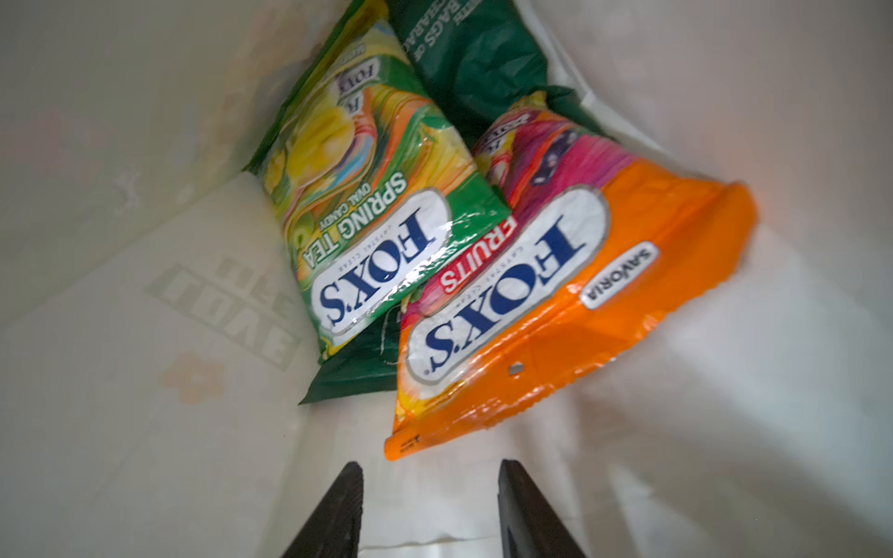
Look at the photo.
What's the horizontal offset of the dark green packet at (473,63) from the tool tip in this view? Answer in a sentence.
The left-right offset of the dark green packet at (473,63) with respect to the end effector is 2.9 cm to the right.
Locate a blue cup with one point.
I can't see the blue cup here.
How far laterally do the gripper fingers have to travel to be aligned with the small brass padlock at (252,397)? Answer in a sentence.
I can't answer that: there isn't a small brass padlock in the photo.
